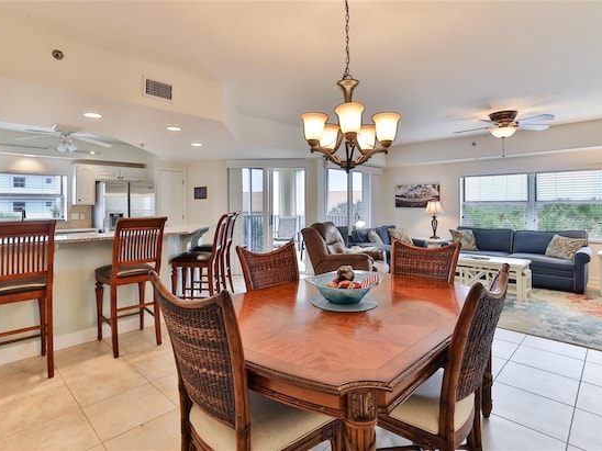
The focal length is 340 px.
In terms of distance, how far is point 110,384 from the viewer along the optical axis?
2.26 metres

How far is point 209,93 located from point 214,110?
156mm

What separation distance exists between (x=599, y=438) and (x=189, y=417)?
2.10 m

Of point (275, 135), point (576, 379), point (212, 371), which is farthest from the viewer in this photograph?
point (275, 135)

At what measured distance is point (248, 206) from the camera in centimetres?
609

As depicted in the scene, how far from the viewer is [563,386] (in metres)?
2.35

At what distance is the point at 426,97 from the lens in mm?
3898

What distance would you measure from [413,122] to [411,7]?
3091 mm

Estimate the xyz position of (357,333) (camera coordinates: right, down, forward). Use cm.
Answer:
(22, 41, 132)

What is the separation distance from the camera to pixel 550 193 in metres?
5.90

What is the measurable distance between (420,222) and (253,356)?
6605 mm

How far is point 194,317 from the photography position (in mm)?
1013

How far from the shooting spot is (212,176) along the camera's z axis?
611 cm

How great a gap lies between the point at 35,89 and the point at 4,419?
2119 millimetres

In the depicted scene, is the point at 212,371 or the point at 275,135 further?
the point at 275,135

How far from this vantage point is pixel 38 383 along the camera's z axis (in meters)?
2.26

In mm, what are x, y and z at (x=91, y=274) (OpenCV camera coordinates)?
(-1902, 449, 3011)

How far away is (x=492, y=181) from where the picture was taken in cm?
646

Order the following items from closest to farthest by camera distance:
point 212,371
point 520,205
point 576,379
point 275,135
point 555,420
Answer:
point 212,371
point 555,420
point 576,379
point 275,135
point 520,205

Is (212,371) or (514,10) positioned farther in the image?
(514,10)

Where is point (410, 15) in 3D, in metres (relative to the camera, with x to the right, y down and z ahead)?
(0.70, -1.35, 2.22)

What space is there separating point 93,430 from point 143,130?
2880mm

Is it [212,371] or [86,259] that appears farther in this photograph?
[86,259]
